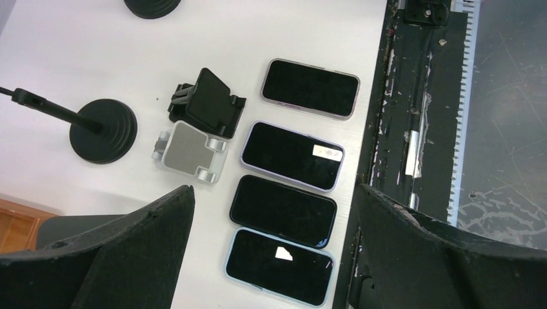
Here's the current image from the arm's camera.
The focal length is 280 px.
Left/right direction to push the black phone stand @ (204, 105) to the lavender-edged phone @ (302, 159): right.
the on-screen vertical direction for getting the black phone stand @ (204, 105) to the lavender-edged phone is down
